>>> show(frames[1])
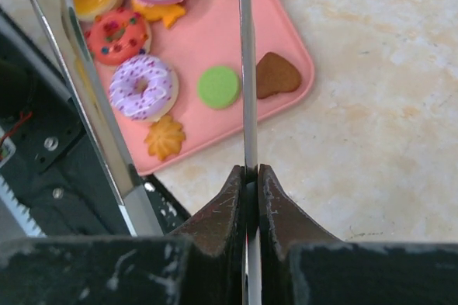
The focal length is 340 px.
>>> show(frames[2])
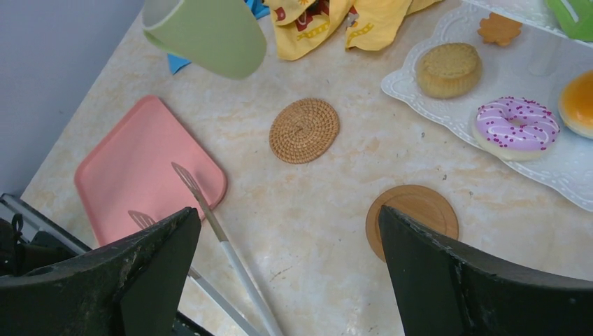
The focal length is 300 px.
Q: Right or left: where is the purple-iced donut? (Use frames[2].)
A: right
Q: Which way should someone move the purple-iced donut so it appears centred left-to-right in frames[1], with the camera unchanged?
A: right
